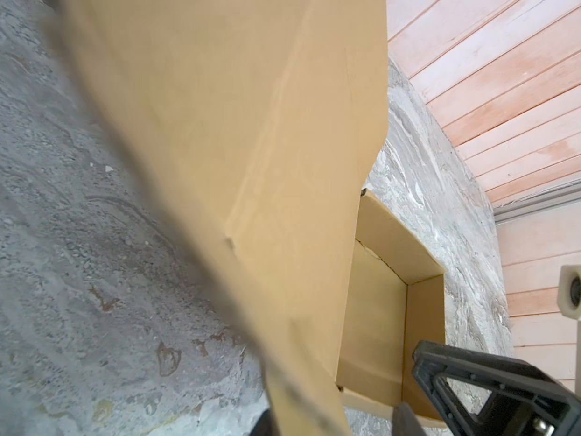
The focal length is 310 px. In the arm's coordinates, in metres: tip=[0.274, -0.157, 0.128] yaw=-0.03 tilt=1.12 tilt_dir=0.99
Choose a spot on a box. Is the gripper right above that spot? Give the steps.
Box: at (395, 288)
Where the gripper would land: (167, 412)
Gap right in the image ≈ 0.227 m
Gap up in the image ≈ 0.107 m
Image right, in the arm's axes = (cos(yaw), sin(yaw)) = (cos(-0.03), sin(-0.03)) = (1.000, -0.030)
Image up, in the arm's axes = (-sin(yaw), cos(yaw)) = (0.030, 1.000)
Move = gap right · image right + gap up · image up = 0.227 · (1.000, -0.030) + 0.107 · (0.030, 1.000) = (0.230, 0.100) m
Goal = tip + move = (0.274, -0.157) + (0.230, 0.100) = (0.504, -0.057) m
Distance to move = √(0.230² + 0.100²) = 0.251 m
Lined up (within 0.02 m)? 0.251 ≥ 0.02, so no
